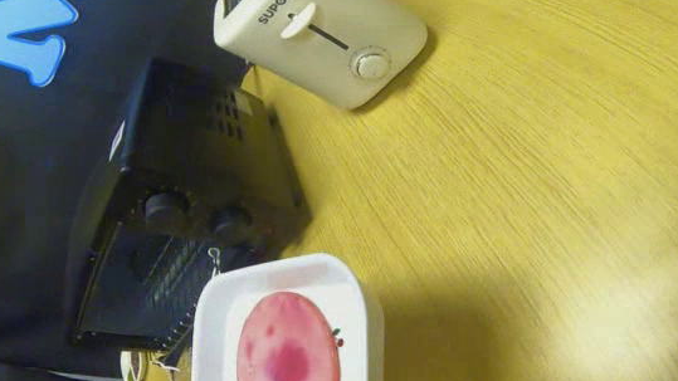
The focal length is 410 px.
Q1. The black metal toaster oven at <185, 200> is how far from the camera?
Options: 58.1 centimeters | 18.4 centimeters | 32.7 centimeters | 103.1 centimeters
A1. 32.7 centimeters

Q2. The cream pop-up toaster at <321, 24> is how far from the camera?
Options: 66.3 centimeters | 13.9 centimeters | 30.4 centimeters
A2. 30.4 centimeters

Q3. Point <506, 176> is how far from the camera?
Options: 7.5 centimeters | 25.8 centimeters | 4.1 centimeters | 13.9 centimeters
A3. 25.8 centimeters

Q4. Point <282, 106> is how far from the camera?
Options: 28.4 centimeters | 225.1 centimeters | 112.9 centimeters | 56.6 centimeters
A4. 56.6 centimeters

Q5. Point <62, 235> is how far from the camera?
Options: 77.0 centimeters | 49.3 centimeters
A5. 77.0 centimeters

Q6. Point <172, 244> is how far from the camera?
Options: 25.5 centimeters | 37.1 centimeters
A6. 37.1 centimeters

